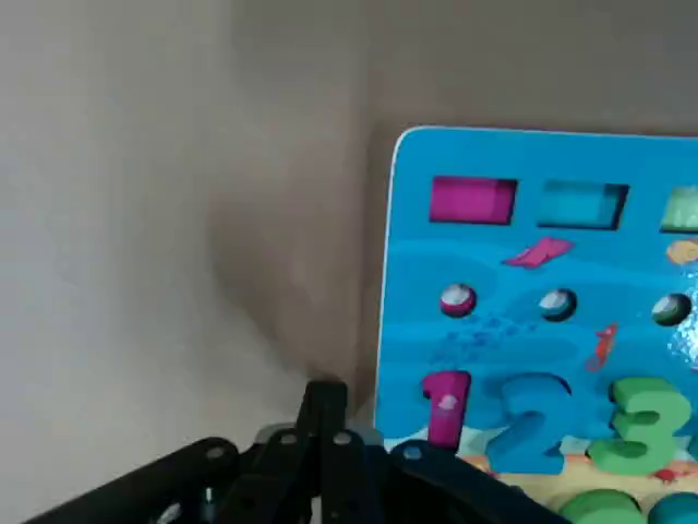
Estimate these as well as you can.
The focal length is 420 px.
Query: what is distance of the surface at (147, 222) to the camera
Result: 5.3in, roughly.
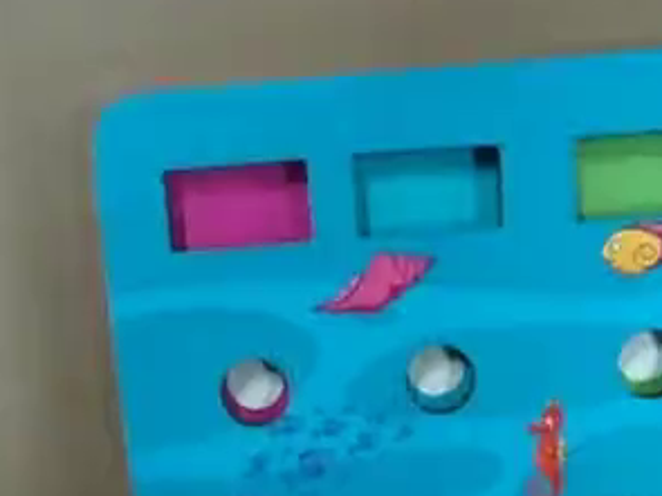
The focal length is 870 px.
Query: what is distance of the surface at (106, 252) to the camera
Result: 6.5in, roughly.
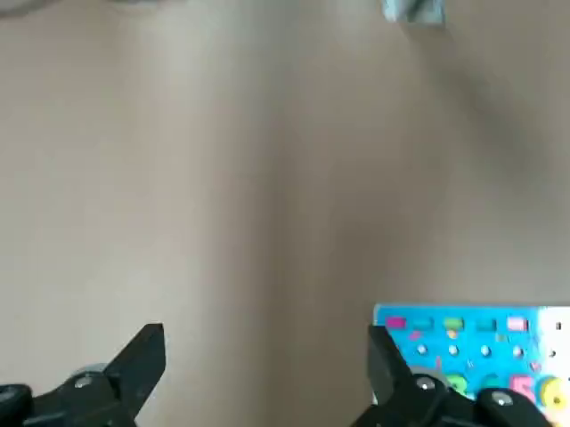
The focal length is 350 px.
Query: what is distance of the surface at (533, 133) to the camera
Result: 17.0in, roughly.
